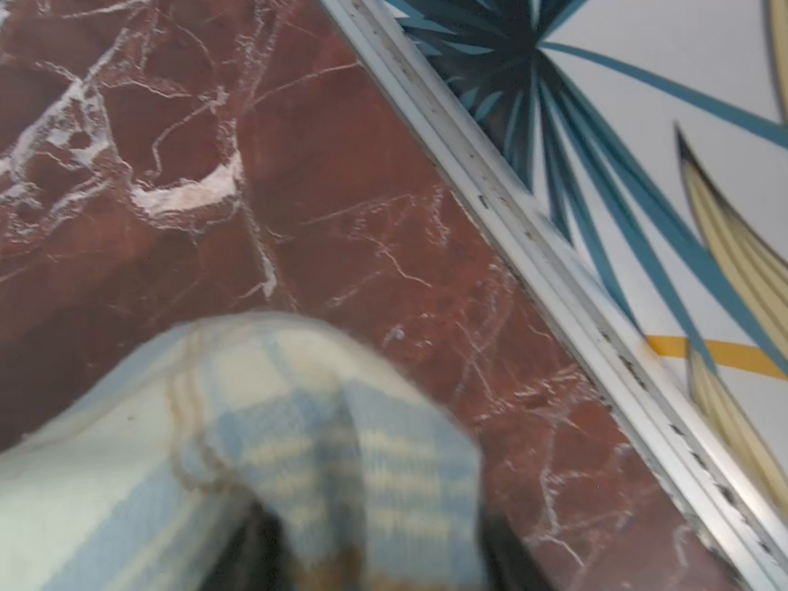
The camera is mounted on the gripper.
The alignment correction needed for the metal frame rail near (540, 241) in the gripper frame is 11.1 cm right and 2.9 cm down.
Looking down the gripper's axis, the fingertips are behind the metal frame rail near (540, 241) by 21.9 cm.
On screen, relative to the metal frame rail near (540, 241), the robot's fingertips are lower.
